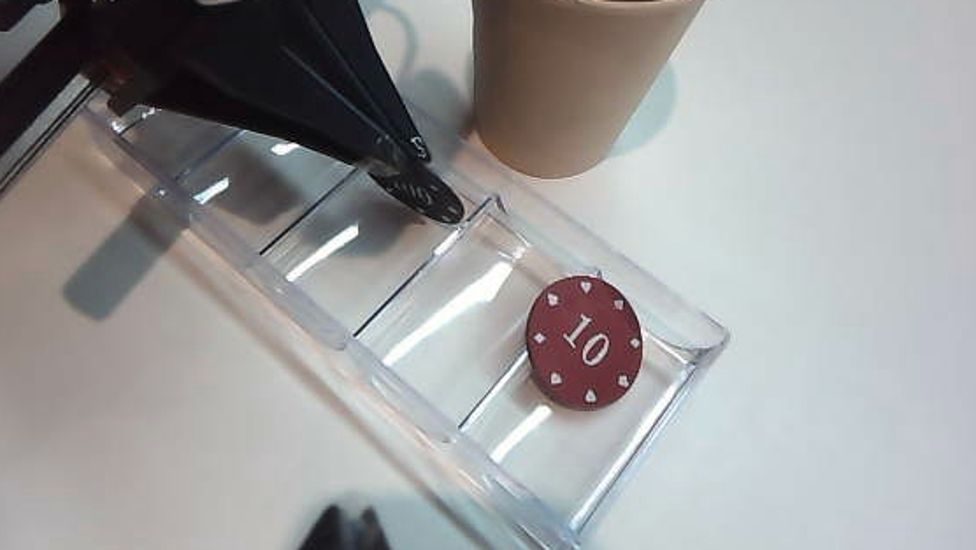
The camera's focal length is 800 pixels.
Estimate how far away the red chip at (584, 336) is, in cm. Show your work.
True size ≈ 3.8 cm
Edges: (584, 276), (584, 408)
Size in pixels = 408 - 276 = 132 px
Depth = focal length * true size / size in pixels = 800 * 3.8 / 132 = 23.0 cm
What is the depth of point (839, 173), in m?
0.29
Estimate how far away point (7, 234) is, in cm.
26.2
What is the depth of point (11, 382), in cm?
23.7
